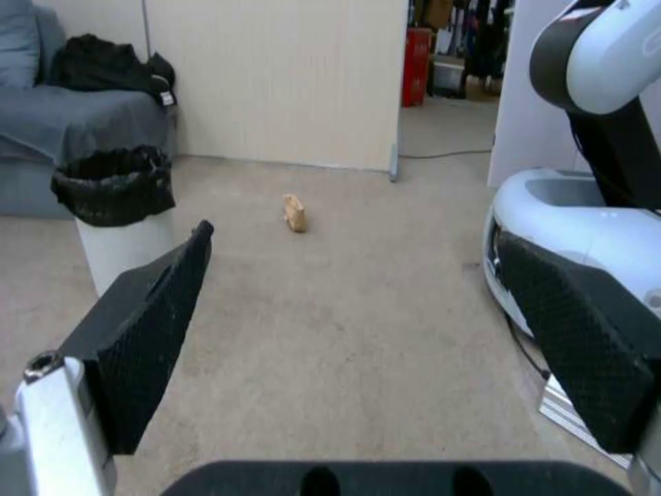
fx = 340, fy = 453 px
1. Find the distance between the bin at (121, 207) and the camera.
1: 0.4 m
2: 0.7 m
2
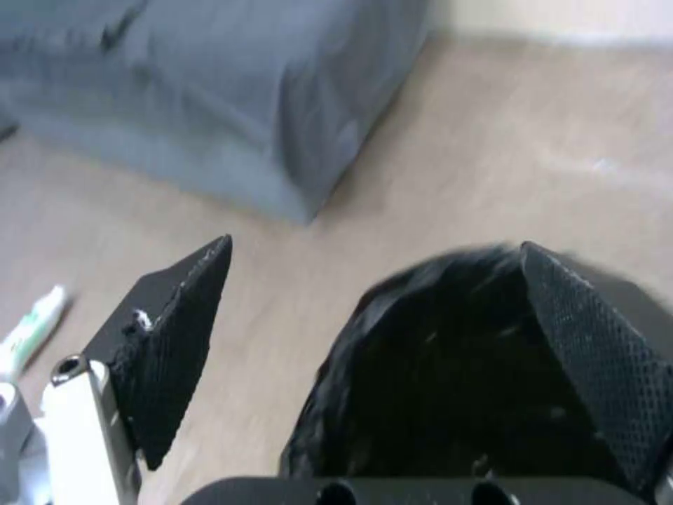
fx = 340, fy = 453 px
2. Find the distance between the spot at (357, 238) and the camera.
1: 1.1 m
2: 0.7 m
2
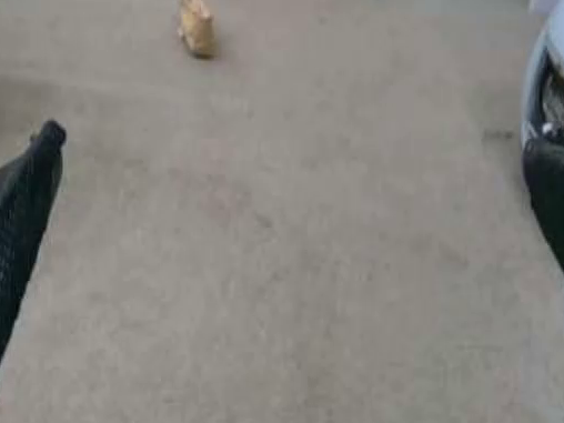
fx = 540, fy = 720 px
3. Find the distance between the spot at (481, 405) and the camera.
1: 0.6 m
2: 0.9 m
1
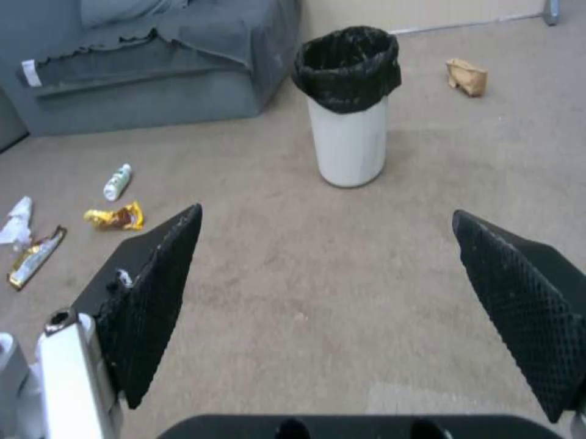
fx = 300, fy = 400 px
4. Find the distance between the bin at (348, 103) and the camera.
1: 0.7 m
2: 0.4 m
1
